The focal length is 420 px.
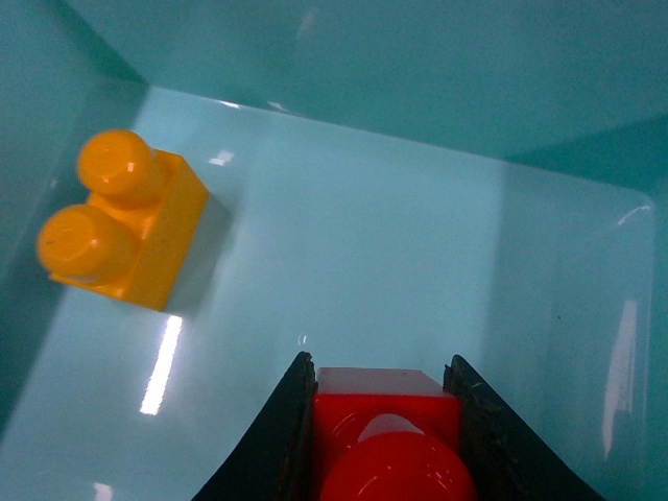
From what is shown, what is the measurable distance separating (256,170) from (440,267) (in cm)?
10.3

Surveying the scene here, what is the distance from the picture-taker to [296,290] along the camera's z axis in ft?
0.64

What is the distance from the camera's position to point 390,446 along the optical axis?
66 mm

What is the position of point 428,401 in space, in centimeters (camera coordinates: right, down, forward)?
(1.7, 2.7, 8.1)

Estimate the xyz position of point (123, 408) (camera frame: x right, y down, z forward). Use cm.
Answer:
(-9.5, 6.5, 18.5)

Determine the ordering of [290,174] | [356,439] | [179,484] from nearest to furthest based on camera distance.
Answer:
[356,439] < [179,484] < [290,174]

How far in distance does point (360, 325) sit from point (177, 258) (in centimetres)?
8.8

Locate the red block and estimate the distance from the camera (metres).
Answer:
[388, 444], 0.067 metres

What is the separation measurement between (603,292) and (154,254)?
199mm

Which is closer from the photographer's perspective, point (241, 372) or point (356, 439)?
point (356, 439)

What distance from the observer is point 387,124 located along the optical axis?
204 mm

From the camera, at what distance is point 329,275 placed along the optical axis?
7.77 inches

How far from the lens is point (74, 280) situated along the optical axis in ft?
0.50

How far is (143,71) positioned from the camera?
207mm

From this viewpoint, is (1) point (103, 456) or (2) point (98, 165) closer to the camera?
(2) point (98, 165)

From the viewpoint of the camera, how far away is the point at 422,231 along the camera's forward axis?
0.661 feet

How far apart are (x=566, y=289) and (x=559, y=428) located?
6.2 cm

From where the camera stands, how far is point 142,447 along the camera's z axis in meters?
0.18
